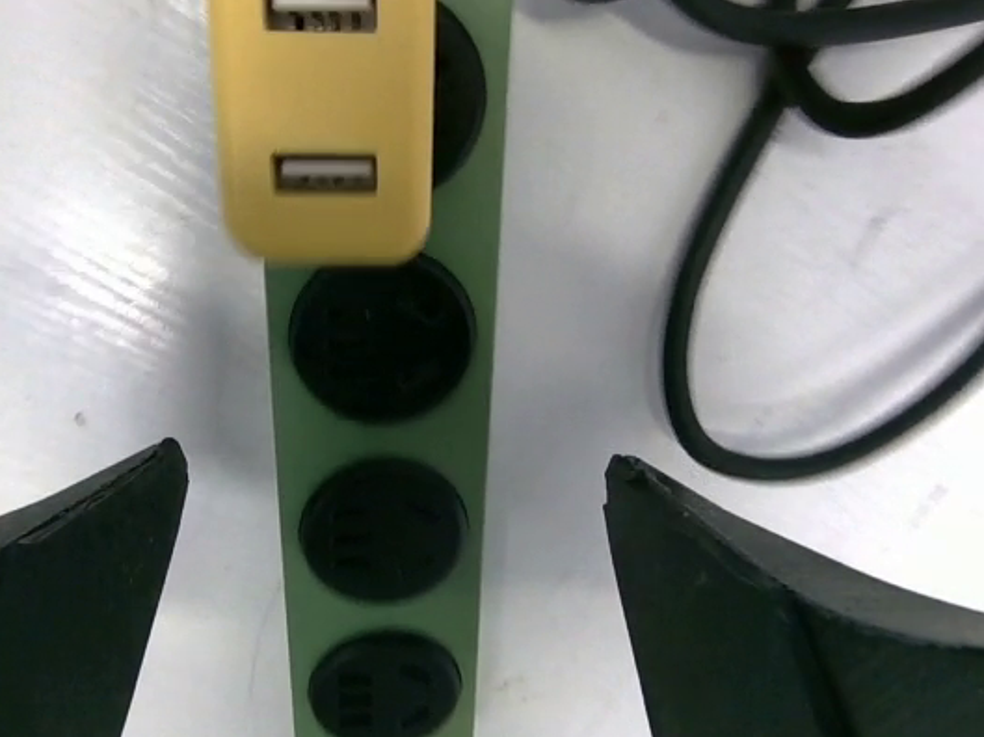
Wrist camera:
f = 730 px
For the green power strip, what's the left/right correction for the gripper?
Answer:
0.003 metres left
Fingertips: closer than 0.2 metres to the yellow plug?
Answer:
yes
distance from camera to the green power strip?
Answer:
0.153 metres
